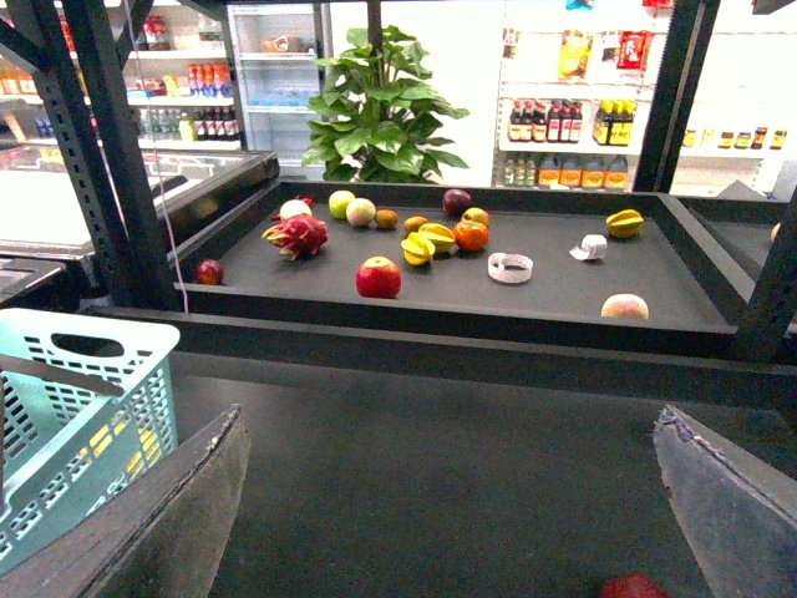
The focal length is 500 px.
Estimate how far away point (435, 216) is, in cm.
144.8
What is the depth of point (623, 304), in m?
0.908
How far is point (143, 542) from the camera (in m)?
0.067
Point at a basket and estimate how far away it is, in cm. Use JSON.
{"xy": [76, 442], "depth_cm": 45.0}
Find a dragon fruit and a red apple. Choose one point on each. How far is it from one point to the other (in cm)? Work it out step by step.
Dragon fruit: at (300, 236), depth: about 117.2 cm
Red apple: at (377, 273), depth: about 100.9 cm
Offset in the image plane: about 21.3 cm
Depth offset = 117.2 - 100.9 = 16.3 cm
Straight-line distance = sqrt(offset in the image plane^2 + depth offset^2) = sqrt(21.3^2 + 16.3^2) = 26.8 cm
